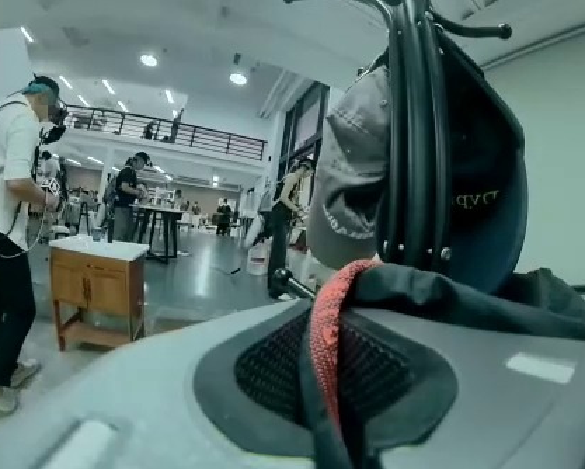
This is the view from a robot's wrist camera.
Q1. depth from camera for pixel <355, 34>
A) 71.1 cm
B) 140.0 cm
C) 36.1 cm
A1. B

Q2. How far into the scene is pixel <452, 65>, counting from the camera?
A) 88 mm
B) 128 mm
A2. B

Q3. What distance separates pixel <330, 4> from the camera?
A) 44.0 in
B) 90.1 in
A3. A

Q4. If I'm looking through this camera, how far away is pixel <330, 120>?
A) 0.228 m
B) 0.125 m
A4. A

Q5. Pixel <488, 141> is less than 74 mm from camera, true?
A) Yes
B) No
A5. B

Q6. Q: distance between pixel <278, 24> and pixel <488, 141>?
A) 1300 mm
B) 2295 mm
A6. B

